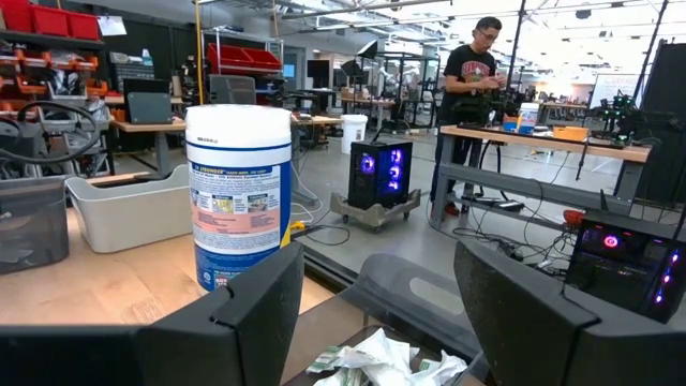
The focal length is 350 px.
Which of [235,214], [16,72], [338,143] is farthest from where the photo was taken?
[338,143]

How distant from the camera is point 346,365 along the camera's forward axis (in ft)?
0.93

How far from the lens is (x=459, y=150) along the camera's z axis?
8.059 feet

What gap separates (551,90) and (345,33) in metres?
2.87

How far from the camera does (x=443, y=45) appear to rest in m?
4.96

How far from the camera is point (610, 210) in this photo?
166.8 cm

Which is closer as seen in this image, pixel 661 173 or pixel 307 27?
pixel 661 173

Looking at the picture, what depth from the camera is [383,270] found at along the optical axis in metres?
0.36

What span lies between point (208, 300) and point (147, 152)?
4.38m

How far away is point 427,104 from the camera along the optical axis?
16.263ft

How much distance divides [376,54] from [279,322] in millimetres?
5152

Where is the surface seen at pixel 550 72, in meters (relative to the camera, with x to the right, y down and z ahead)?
(2.764, -1.633, 4.638)

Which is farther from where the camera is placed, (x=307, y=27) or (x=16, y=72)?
(x=307, y=27)

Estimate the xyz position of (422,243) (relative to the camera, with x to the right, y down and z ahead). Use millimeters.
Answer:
(558, 346, 2464)

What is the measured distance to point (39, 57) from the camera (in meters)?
2.04

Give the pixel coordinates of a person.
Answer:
(471,74)

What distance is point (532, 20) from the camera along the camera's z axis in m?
4.52

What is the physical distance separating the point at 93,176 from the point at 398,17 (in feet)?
13.81
